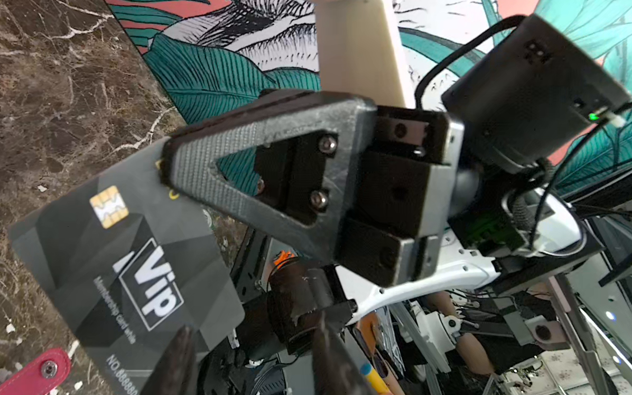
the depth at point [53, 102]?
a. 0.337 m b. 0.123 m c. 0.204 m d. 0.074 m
a
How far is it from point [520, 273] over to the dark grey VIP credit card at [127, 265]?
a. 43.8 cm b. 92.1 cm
a
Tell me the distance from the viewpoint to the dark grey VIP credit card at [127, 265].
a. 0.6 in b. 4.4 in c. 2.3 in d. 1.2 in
b
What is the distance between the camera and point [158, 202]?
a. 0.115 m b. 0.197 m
a
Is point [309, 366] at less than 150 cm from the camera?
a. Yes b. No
a
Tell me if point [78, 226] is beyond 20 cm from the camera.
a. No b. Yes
a
